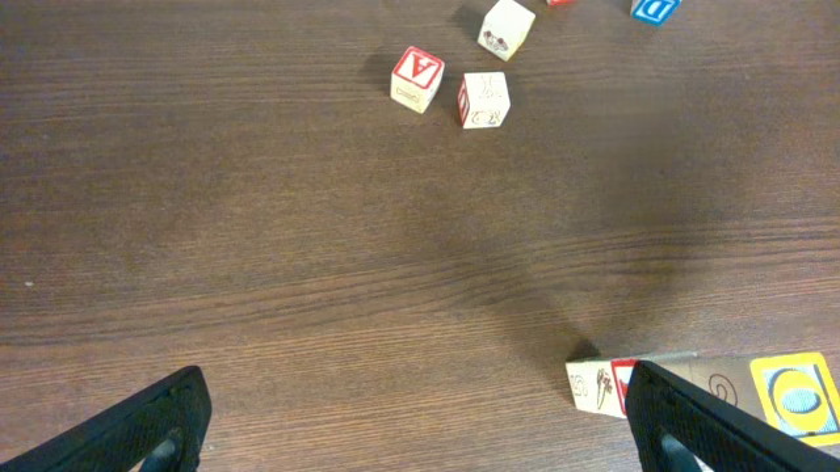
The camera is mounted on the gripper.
> distance from camera to the plain-faced block at pixel (418, 71) in centimeters? Round it. Number only.
31
> distance from camera to the pale end block at pixel (482, 93) in centimeters? Round it. Number only.
31
> How wide is the plain-faced block at pixel (418, 71), for grasping purposes in centimeters? Round it. Number only.
3
> distance from the pale end block at pixel (482, 93) to the plain-faced block at pixel (418, 71) in centimeters? Round it. Number only.
5
> open gripper how much for the pale end block at pixel (482, 93) in centimeters? Round it. Number only.
4
